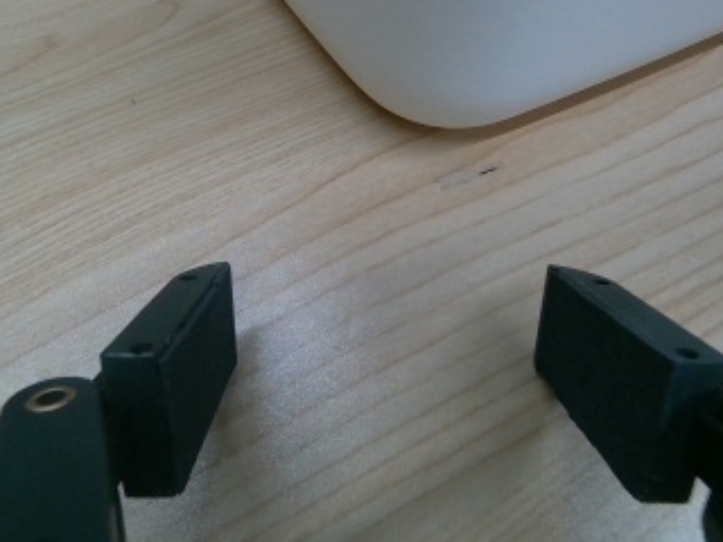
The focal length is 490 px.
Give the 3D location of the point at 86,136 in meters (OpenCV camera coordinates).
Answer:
(-0.078, -0.038, 0.134)

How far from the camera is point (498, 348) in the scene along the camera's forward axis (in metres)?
0.11

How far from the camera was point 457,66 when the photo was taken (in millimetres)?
117

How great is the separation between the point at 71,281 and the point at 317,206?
0.06m

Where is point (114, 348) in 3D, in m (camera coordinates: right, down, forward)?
(-0.033, 0.010, 0.064)

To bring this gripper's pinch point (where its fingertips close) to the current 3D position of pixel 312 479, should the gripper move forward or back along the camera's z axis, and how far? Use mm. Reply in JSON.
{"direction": "back", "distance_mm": 18}

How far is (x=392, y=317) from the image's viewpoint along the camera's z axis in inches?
4.46

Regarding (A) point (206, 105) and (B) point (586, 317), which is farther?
(A) point (206, 105)

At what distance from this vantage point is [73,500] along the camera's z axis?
0.153ft

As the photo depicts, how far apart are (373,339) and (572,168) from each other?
0.08 m

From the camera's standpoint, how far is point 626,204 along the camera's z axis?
13.2cm

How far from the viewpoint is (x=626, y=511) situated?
96mm

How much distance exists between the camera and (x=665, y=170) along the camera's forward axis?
13.9 cm

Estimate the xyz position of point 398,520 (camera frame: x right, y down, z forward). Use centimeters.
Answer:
(0.7, 4.7, 9.3)

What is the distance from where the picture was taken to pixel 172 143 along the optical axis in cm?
13.4

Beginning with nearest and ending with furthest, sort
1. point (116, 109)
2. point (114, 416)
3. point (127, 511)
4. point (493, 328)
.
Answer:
point (114, 416) → point (127, 511) → point (493, 328) → point (116, 109)

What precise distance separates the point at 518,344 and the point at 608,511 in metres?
0.04

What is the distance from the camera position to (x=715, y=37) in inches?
6.60

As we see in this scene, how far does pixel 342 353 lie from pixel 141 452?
51 mm

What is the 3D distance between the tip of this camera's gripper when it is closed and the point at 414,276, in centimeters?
1.2

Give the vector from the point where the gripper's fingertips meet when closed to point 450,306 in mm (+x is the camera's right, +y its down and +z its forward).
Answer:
(16, 1, 2)

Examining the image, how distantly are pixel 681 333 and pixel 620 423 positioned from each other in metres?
0.01

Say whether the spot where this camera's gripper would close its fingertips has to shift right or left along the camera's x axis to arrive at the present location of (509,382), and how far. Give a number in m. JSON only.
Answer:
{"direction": "right", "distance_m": 0.028}

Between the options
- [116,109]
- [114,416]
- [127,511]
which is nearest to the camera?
[114,416]

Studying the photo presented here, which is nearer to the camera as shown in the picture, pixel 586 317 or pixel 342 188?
pixel 586 317

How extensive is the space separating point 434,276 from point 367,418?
0.04 meters
